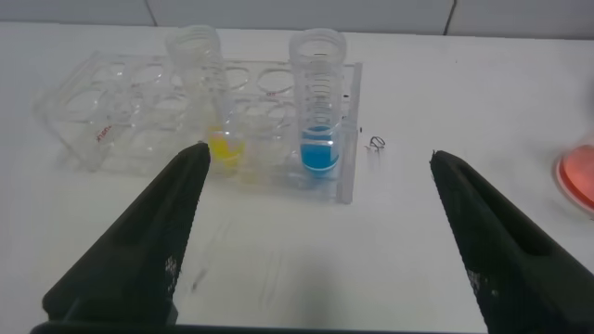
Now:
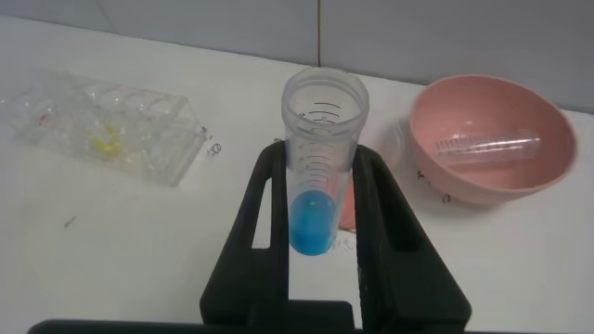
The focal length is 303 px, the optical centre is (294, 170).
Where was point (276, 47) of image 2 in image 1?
[391, 16]
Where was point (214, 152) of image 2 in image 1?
[378, 147]
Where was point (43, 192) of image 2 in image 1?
hidden
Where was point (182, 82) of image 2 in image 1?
[277, 67]
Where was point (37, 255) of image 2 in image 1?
out of view
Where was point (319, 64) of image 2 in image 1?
[447, 33]
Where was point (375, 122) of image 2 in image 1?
[562, 88]
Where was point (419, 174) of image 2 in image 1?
out of view
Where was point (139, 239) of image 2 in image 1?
[334, 291]
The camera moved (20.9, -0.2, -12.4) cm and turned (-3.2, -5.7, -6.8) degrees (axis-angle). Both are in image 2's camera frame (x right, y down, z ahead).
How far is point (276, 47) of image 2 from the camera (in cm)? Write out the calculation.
Match in image 1: (391, 16)
Lens distortion: small
With the camera's turn undone = (391, 16) rotated by (3.2, 5.7, 6.8) degrees = (449, 3)
Parallax in x = 449 - 276 = 173 px
Pixels from centre = 449 - 294 = 155 px
Depth = (focal length · move right - pixels from centre · move ahead) / parallax = (303 · 20.9 - 155 · (-12.4)) / 173 = (6332.7 - (-1922)) / 173 = 8254.7 / 173 = 47.7 cm
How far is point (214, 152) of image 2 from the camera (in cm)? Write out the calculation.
Match in image 1: (378, 147)
Lens distortion: small
With the camera's turn undone = (378, 147) rotated by (3.2, 5.7, 6.8) degrees = (415, 141)
Parallax in x = 415 - 214 = 201 px
Pixels from centre = 415 - 294 = 121 px
Depth = (focal length · move right - pixels from centre · move ahead) / parallax = (303 · 20.9 - 121 · (-12.4)) / 201 = (6332.7 - (-1500.4)) / 201 = 7833.1 / 201 = 39.0 cm
